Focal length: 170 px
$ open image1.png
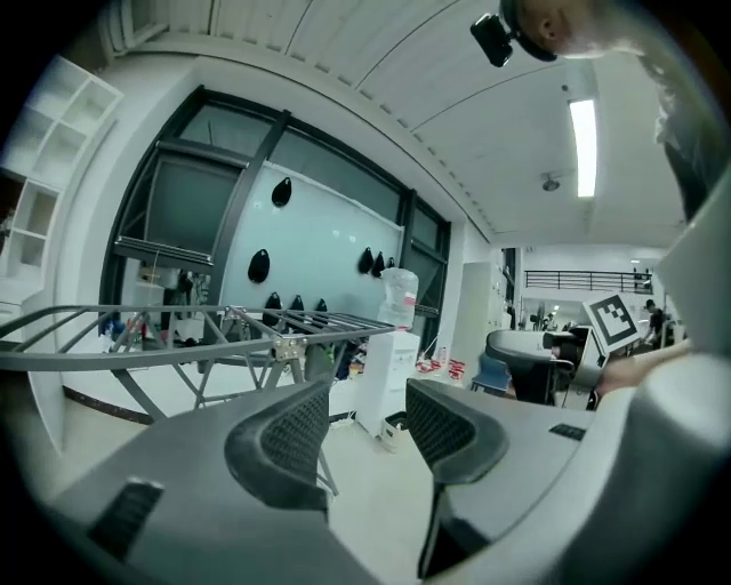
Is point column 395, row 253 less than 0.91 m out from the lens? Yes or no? No.
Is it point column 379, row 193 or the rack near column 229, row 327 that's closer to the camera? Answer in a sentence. The nearer one is the rack near column 229, row 327.
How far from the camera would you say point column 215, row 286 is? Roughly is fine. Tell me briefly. About 0.9 m from the camera.
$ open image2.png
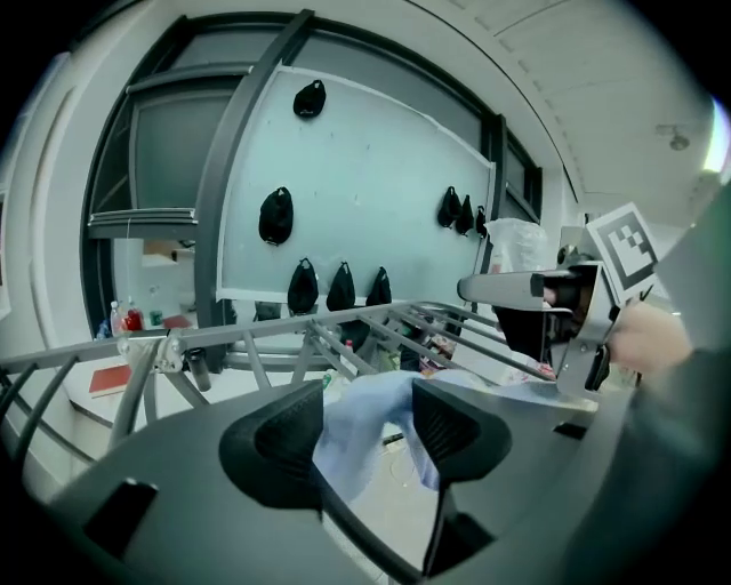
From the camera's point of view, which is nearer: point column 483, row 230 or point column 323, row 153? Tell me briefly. Should be point column 323, row 153.
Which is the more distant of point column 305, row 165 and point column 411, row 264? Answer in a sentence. It would be point column 411, row 264.
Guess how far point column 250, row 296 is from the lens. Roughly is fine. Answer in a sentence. The depth is 0.7 m.
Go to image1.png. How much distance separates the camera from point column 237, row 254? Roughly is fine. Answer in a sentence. It's about 1.1 m away.
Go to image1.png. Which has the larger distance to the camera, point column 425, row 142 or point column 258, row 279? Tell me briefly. Farther: point column 425, row 142
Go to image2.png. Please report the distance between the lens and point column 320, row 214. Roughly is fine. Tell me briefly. Somewhere near 0.7 m.
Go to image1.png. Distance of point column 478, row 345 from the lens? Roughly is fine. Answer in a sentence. Its depth is about 1.8 m.
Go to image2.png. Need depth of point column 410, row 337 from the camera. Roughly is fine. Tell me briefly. About 1.3 m from the camera.
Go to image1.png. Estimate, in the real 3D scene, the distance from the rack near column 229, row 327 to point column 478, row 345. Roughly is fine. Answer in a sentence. It's about 2.3 m.
